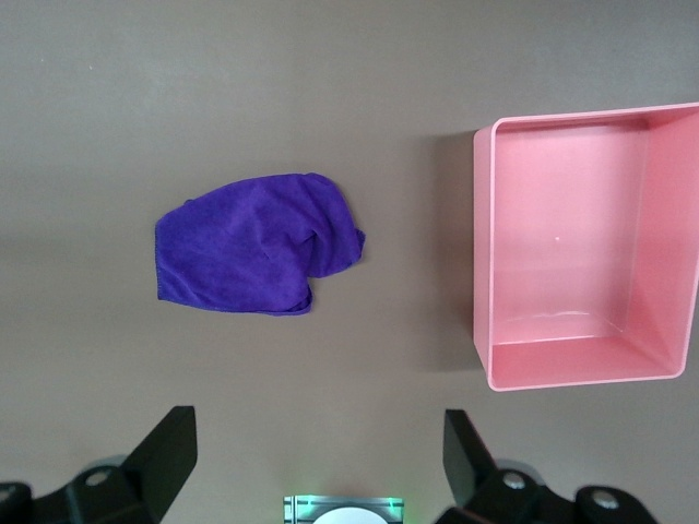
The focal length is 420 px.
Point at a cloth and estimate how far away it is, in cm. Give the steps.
Location: (241, 250)
Edges: (155, 244), (363, 244)
Span in pixels = 363 - 155 = 208 px
Real span ≈ 27.9 cm
Depth = focal length * real span / span in pixels = 420 * 27.9 / 208 = 56.3 cm
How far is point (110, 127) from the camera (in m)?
0.527
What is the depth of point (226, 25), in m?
0.495
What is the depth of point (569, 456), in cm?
66.9
